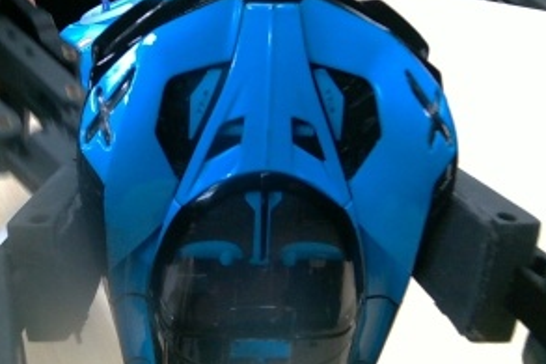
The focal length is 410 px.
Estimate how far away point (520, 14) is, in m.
0.38
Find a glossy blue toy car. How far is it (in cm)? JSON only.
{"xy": [267, 131], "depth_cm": 6.3}
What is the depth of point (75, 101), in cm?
14.1
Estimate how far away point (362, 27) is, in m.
0.06
